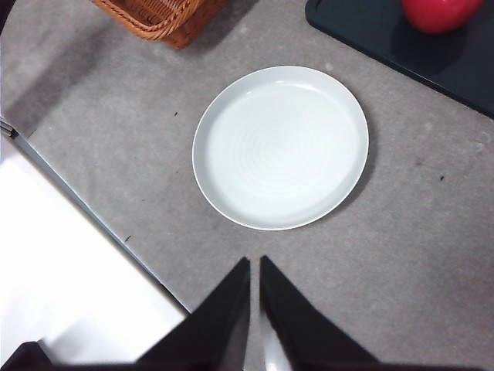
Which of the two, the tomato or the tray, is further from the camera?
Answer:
the tray
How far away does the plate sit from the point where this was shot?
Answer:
approximately 37.6 cm
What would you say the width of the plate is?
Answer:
approximately 18.6 cm
